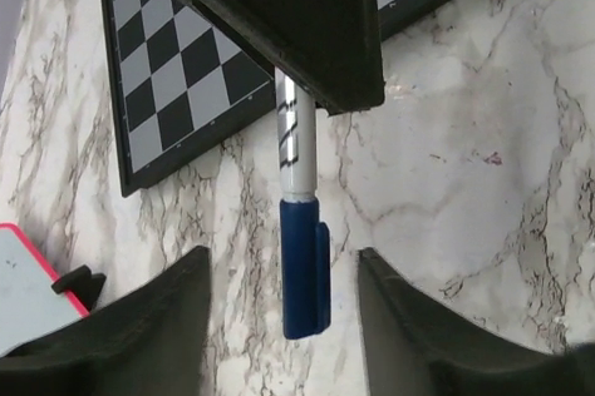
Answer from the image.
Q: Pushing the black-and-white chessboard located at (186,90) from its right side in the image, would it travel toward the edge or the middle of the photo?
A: the edge
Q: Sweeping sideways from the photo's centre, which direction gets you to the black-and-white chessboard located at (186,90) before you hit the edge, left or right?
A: left
